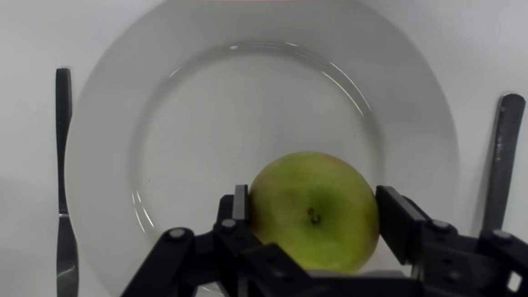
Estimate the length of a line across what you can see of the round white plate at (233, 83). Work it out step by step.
Physical size ≈ 25.1 cm
Edges: (65, 167), (435, 79)
Size in pixels = sqrt((435 - 65)^2 + (167 - 79)^2) = 380 px
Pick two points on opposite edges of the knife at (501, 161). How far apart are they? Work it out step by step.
Physical size ≈ 1.4 cm
Edges: (491, 160), (513, 164)
Size in pixels = sqrt((513 - 491)^2 + (164 - 160)^2) = 22 px
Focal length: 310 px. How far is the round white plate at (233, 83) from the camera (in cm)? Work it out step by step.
Depth = focal length * physical size / size in pixels = 310 * 25.1 / 380 = 20.5 cm
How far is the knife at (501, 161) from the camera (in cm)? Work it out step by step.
Depth = focal length * physical size / size in pixels = 310 * 1.4 / 22 = 19.7 cm
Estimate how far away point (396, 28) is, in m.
0.201
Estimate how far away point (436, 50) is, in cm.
21.9
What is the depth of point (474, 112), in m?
0.216
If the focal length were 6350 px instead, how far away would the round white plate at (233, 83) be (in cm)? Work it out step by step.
Depth = focal length * physical size / size in pixels = 6350 * 25.1 / 380 = 419.4 cm
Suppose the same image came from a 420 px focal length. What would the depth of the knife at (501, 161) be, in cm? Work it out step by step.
Depth = focal length * physical size / size in pixels = 420 * 1.4 / 22 = 26.7 cm
